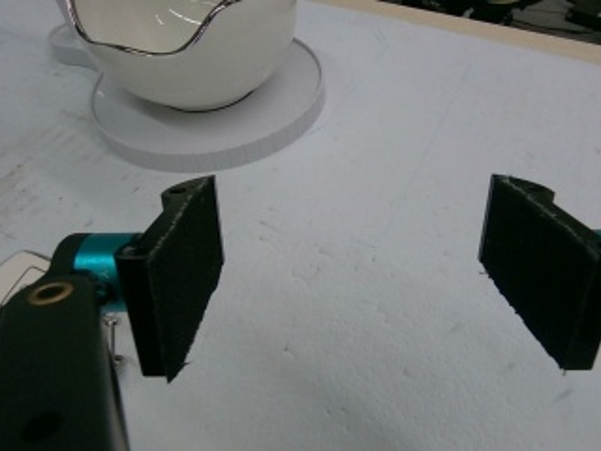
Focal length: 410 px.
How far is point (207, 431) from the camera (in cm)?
16.2
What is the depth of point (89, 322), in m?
0.062
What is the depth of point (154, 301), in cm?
7.6
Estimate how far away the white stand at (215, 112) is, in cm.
27.1
